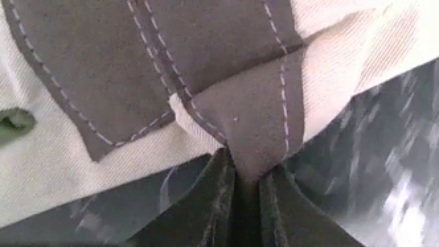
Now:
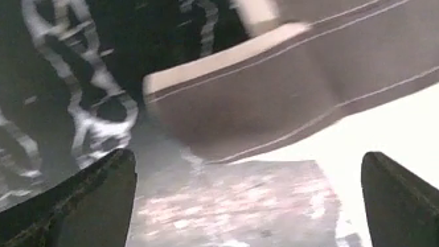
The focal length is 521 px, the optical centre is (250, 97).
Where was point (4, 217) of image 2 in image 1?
on the gripper
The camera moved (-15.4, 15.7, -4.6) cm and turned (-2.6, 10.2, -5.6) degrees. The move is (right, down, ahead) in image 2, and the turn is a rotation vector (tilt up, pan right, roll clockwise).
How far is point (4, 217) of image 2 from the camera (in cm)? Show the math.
Same point in image 1: it moves with the camera, so can't triangulate
Depth ≈ 9.3 cm
